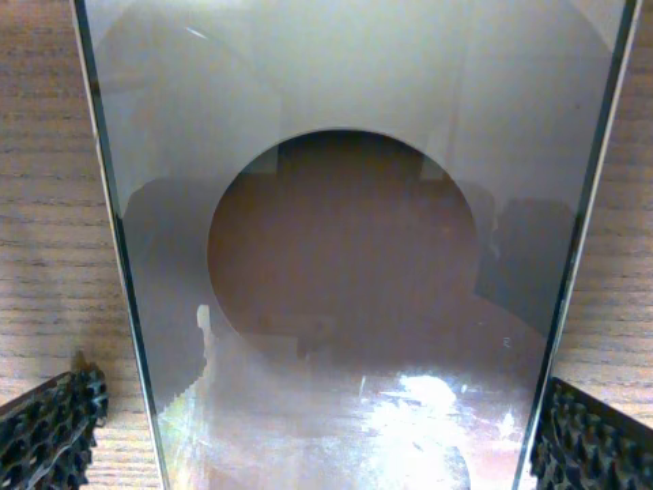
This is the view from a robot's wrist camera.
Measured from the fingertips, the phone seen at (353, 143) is 5.6 cm away.
